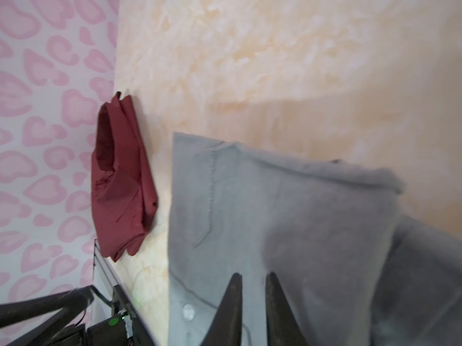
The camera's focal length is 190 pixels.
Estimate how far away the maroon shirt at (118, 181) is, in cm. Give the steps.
Real size: about 26.4 cm
Endpoints: (101, 106), (135, 252)
Size in pixels = sqrt((135 - 101)^2 + (252 - 106)^2) = 150 px
Distance = focal length * real size / size in pixels = 190 * 26.4 / 150 = 33.4 cm
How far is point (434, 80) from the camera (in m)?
0.107
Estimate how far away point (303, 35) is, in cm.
15.8
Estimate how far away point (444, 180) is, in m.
0.105
